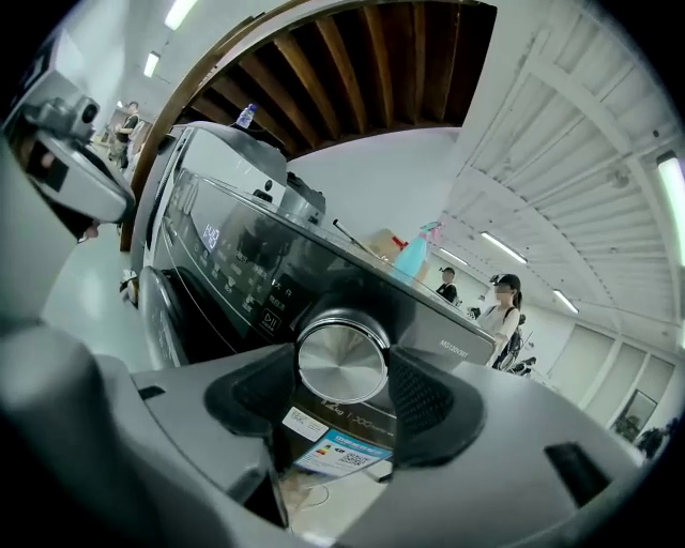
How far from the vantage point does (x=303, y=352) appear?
0.306 feet

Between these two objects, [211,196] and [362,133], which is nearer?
[211,196]

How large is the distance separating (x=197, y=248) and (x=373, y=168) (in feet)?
5.76

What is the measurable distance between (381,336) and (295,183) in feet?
4.27

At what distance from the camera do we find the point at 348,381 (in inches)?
3.48

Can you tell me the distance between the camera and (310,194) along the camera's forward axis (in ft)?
3.95

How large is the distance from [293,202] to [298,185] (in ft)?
0.46

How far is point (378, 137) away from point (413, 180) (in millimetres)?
593

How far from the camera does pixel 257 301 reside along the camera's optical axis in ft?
0.40

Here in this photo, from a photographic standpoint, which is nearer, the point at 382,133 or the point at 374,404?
the point at 374,404

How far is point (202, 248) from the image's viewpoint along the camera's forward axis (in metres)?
0.14

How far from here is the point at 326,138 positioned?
152.7cm

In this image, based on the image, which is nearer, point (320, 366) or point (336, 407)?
point (320, 366)

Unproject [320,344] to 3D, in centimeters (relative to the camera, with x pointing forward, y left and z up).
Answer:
(9.2, 1.4, -4.4)

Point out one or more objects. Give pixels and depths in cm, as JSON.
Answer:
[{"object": "blue bottle", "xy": [412, 255], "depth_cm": 48.6}, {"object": "washing machine", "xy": [231, 252], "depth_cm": 13.2}]

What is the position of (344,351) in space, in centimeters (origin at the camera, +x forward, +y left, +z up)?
(8.9, 0.0, -4.8)

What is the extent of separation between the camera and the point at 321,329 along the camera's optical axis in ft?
0.30

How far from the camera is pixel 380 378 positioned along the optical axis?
84 mm
